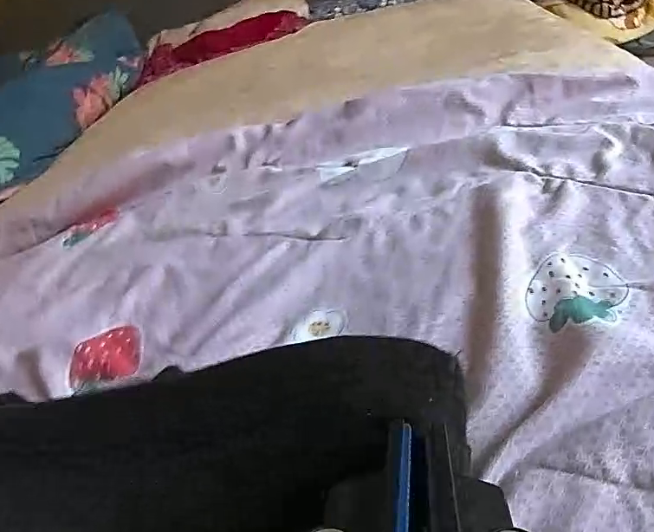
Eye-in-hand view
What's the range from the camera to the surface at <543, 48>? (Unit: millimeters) 684 millimeters
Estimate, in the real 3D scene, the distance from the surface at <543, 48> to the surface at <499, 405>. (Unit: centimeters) 65.8 centimeters
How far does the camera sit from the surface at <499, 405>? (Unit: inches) 8.0 inches
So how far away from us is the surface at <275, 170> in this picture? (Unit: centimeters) 49.6 centimeters
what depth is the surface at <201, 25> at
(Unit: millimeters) 1554 millimeters
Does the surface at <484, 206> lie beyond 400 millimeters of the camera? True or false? False
